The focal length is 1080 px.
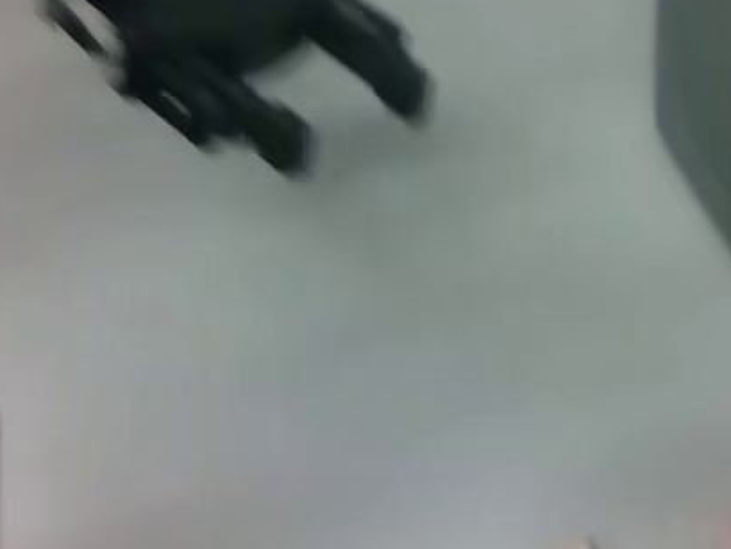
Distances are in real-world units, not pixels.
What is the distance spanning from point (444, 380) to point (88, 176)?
23.0 centimetres

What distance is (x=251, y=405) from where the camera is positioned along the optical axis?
438 mm

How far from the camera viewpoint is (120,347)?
471 millimetres

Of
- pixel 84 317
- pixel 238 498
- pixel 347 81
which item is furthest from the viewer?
pixel 347 81

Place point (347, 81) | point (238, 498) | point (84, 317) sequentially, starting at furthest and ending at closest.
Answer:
point (347, 81), point (84, 317), point (238, 498)

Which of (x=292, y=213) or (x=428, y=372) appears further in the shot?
(x=292, y=213)

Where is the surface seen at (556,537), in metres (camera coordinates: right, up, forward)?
(0.066, -0.091, 0.377)

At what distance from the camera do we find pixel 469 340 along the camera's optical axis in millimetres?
441

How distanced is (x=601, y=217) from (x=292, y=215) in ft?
0.471

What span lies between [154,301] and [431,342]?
0.422 feet

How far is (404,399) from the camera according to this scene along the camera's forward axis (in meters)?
0.427

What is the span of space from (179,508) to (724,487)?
198mm

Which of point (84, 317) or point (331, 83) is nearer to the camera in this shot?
point (84, 317)

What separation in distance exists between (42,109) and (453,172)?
0.238 m

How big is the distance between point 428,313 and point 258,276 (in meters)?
0.082

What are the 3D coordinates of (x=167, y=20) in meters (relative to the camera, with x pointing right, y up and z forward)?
(-0.071, 0.092, 0.395)

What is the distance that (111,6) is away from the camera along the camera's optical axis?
408mm

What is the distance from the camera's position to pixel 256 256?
1.624 ft

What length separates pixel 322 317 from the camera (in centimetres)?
46.4

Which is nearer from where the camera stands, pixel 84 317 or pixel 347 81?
pixel 84 317

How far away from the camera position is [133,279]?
49.8cm

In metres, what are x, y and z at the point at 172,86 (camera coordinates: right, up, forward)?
(-0.070, 0.068, 0.395)

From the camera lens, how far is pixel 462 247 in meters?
0.478
